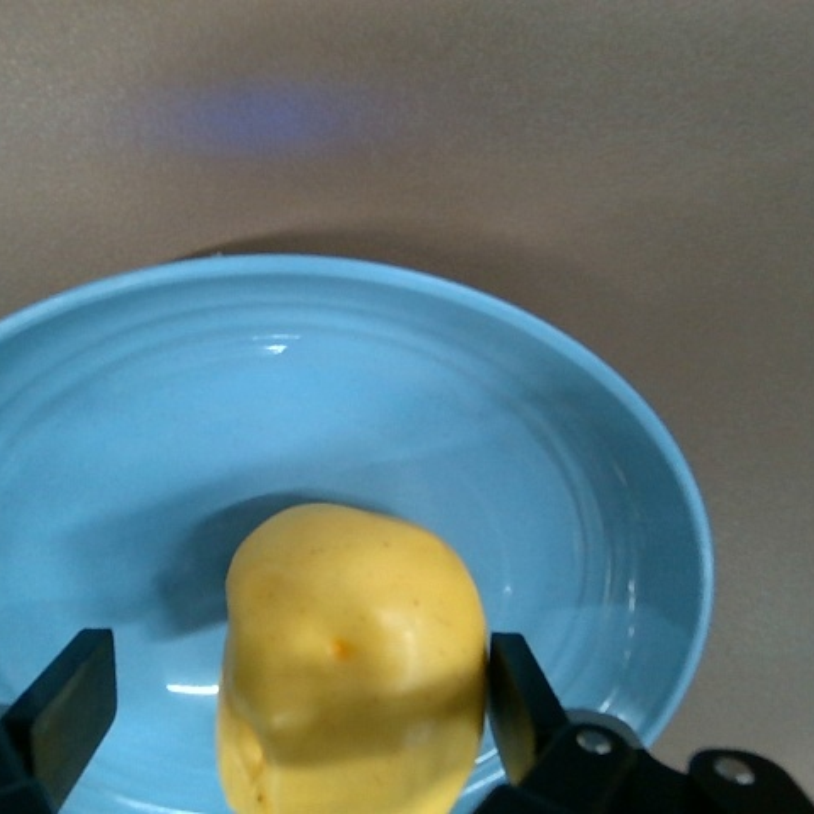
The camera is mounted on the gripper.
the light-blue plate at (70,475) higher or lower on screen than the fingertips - Higher.
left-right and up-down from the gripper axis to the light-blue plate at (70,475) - 2.0 inches left, then 1.9 inches up.
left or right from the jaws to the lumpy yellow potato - Right.
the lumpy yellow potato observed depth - 4.9 inches.
